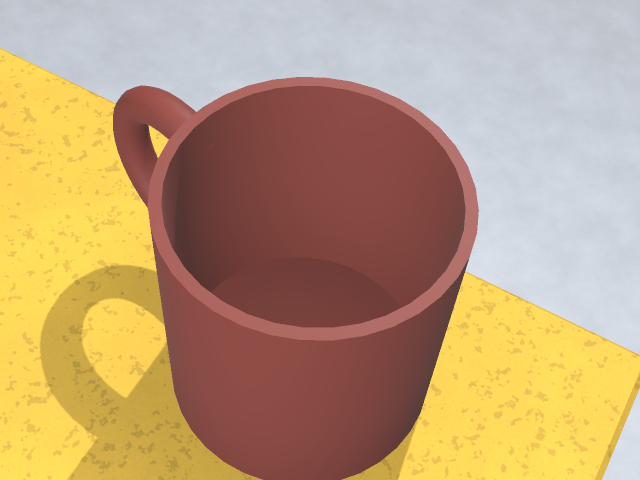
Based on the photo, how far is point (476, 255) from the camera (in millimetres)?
1310

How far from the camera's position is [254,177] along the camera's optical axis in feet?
0.88

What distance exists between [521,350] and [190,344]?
11.2cm

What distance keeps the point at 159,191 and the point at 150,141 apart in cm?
6.2

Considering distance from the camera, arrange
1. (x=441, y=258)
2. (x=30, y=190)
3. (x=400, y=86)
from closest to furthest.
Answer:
(x=441, y=258)
(x=30, y=190)
(x=400, y=86)

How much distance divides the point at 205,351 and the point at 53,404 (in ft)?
0.25

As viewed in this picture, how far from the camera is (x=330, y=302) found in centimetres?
29.6

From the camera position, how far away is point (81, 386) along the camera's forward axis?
280mm

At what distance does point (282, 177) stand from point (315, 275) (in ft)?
0.14

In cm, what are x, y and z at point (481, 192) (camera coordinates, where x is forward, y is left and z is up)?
(137.2, -22.3, 6.6)

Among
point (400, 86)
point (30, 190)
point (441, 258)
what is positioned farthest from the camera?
point (400, 86)

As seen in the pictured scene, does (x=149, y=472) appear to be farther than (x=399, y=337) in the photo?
Yes

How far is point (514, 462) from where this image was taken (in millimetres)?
274

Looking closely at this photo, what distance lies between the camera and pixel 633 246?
1.33 m

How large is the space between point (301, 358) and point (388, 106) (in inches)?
2.74

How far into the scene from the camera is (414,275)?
278 mm

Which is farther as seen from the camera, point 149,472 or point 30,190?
point 30,190

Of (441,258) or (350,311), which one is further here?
(350,311)

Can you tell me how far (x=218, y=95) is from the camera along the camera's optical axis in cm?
145.0

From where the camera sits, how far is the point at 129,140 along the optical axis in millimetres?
273

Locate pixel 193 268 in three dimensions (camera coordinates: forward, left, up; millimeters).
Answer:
(275, 35, -8)

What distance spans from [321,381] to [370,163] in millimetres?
69

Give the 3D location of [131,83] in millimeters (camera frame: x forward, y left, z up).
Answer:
(1454, 276, 229)
